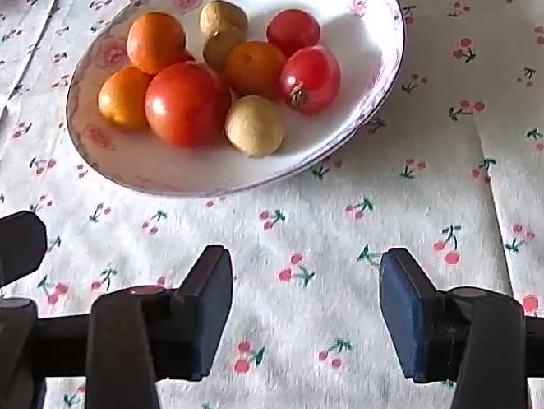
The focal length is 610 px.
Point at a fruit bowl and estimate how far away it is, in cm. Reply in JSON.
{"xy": [356, 10], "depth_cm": 33.6}
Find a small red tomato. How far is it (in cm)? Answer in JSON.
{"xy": [310, 77], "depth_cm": 29.1}
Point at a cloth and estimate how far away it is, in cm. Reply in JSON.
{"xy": [538, 155], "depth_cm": 26.7}
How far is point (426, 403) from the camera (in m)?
0.207
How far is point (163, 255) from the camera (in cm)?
27.9
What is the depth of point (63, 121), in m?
0.361
